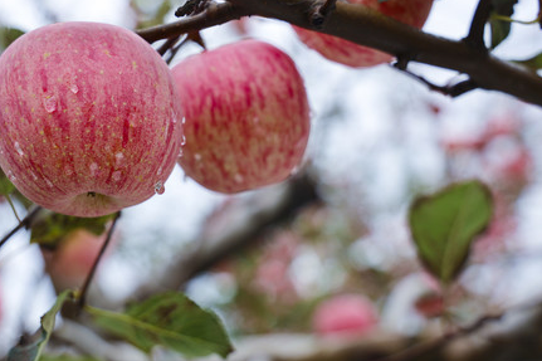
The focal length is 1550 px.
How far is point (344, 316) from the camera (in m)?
2.205
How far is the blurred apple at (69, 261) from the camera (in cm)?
195.8
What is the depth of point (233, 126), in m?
0.631
